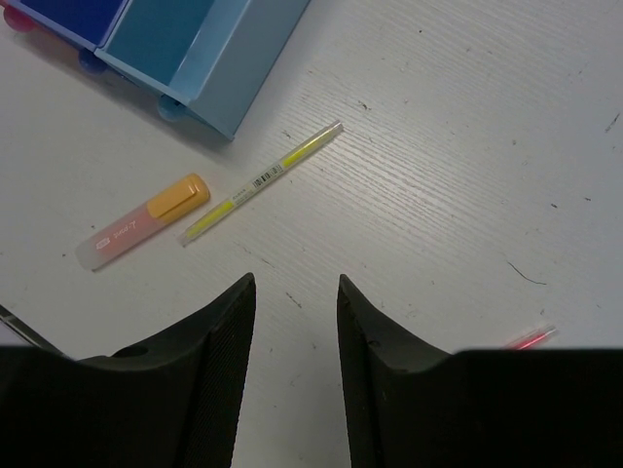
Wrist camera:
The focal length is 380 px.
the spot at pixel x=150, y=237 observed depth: 30.4 cm
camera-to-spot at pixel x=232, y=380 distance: 10.4 cm
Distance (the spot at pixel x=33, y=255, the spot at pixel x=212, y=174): 17.2 cm
